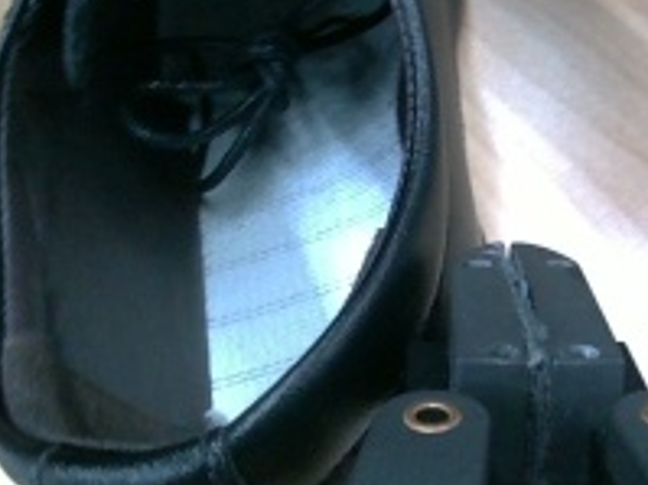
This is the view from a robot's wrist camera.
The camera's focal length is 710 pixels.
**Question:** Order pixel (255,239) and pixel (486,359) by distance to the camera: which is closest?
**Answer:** Pixel (486,359)

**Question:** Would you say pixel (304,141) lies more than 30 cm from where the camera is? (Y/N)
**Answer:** N

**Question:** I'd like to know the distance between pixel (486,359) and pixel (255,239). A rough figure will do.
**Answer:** About 14 cm

